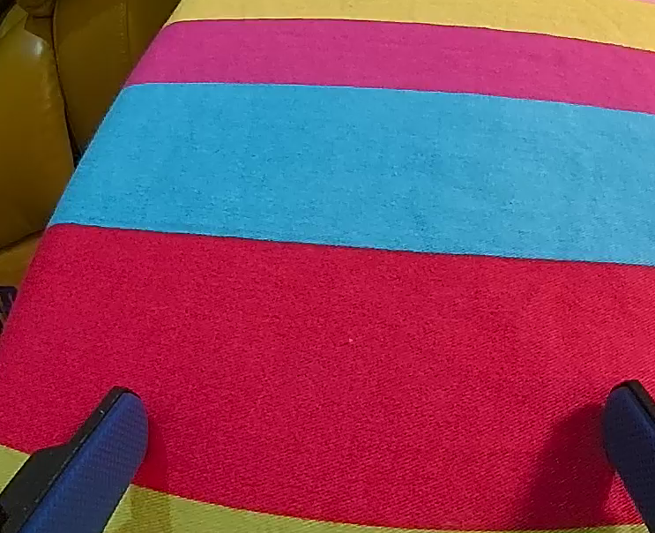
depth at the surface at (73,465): 8.5 centimetres
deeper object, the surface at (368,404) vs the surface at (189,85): The surface at (189,85)
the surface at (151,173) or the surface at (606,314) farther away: The surface at (151,173)
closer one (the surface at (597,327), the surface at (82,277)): The surface at (597,327)
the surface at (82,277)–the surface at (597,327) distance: 13.6 centimetres
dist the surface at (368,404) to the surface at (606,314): 6.3 centimetres
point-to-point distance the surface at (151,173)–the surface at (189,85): 4.3 centimetres
